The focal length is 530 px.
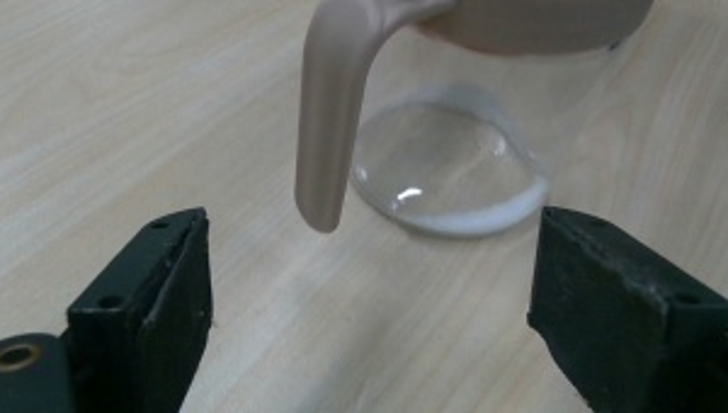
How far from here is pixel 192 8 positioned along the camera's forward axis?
0.27 metres

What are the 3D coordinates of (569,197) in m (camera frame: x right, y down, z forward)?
(0.078, -0.003, 0.205)

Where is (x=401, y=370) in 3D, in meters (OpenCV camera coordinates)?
(0.011, 0.048, 0.155)

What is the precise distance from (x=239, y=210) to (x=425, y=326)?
0.08 m

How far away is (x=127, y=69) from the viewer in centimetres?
22.9

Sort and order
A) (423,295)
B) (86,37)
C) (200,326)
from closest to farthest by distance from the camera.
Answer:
(200,326) → (423,295) → (86,37)

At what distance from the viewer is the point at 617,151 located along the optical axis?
0.737ft

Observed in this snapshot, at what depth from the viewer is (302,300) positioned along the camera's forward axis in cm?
16.6

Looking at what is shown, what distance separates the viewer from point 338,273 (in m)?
0.17

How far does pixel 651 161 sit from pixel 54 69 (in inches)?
10.18

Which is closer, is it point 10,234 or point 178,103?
point 10,234

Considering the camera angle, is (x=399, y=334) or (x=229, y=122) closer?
(x=399, y=334)

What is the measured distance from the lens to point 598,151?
0.733 ft

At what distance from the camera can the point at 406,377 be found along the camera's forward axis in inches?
6.05

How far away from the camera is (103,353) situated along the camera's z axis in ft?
0.22

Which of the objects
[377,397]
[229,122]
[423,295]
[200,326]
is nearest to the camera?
[200,326]

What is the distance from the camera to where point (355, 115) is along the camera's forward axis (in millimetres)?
126

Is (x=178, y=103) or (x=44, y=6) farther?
(x=44, y=6)

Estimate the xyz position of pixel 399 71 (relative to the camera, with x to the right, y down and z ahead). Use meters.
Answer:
(0.016, -0.062, 0.242)

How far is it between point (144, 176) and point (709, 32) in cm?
29.9

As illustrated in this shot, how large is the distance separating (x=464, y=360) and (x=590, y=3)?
101 millimetres

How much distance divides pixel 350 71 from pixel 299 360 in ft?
0.28

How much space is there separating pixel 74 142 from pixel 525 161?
17.7 centimetres
